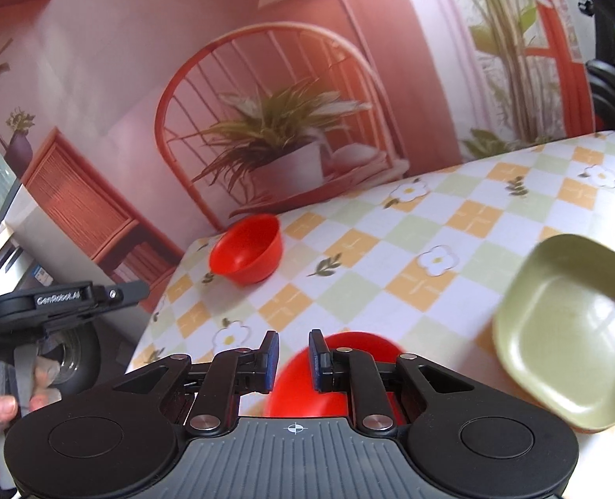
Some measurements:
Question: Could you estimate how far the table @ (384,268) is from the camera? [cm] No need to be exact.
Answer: 32 centimetres.

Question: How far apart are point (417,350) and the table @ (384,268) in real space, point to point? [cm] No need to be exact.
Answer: 11 centimetres.

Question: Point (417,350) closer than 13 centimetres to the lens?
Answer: No.

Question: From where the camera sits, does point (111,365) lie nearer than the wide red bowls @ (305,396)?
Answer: No.

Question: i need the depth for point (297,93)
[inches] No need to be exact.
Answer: 17 inches.

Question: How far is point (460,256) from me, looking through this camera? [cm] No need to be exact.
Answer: 28 centimetres.

